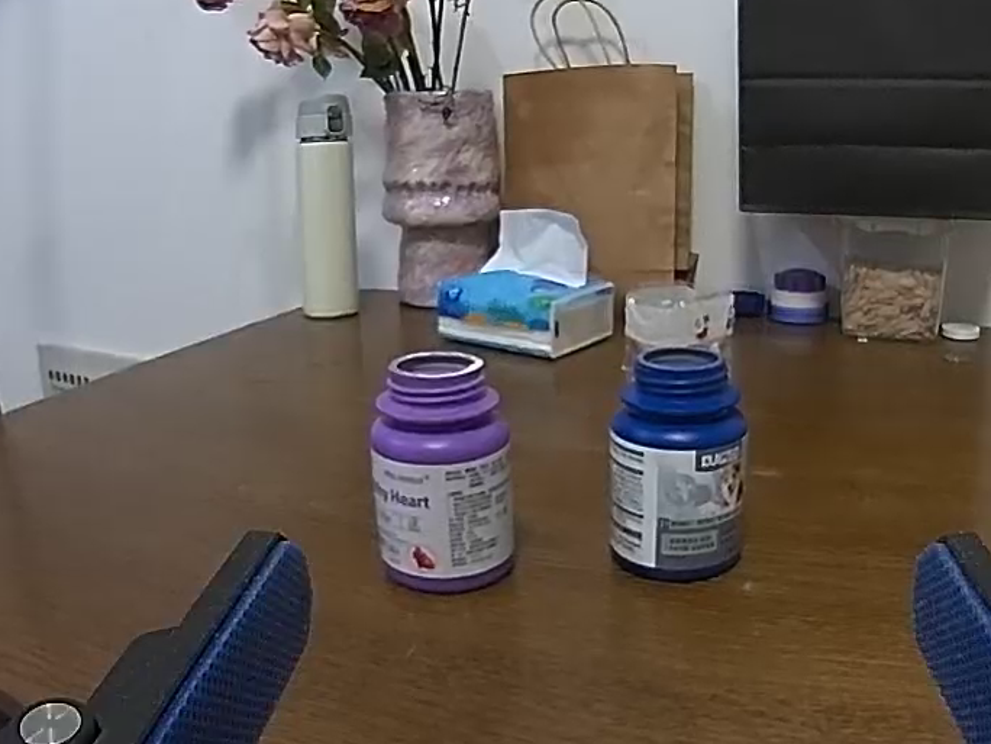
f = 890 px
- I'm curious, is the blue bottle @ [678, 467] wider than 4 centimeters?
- yes
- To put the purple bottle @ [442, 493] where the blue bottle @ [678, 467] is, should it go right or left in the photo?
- right
